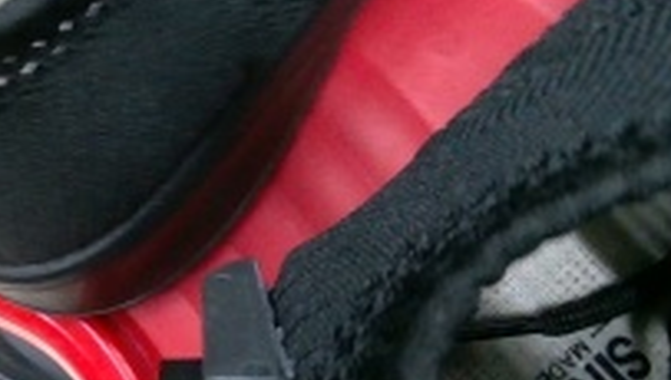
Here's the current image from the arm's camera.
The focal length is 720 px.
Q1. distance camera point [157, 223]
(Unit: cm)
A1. Roughly 14.4 centimeters

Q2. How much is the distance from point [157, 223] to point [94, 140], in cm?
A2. Roughly 3.4 centimeters

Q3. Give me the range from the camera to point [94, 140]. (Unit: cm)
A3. Roughly 11.4 centimeters

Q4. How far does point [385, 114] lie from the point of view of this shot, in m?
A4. Roughly 0.182 meters

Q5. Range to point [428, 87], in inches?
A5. Roughly 7.2 inches

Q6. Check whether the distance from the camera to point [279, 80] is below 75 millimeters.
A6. No

